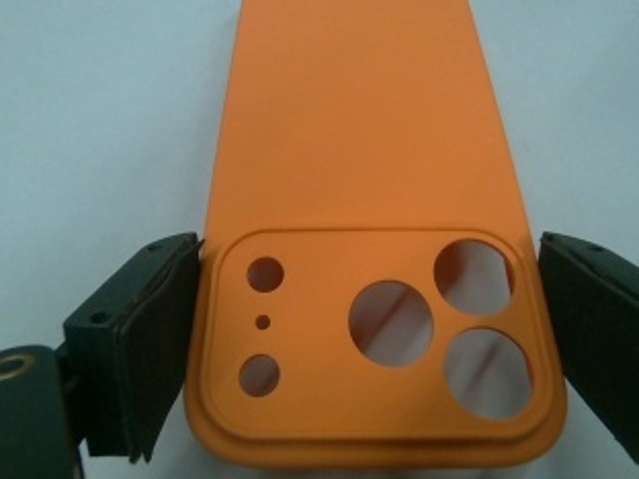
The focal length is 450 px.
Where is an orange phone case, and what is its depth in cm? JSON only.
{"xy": [365, 193], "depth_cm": 9.3}
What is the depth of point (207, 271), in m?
0.09
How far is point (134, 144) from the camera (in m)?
0.14
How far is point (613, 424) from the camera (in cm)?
7.1
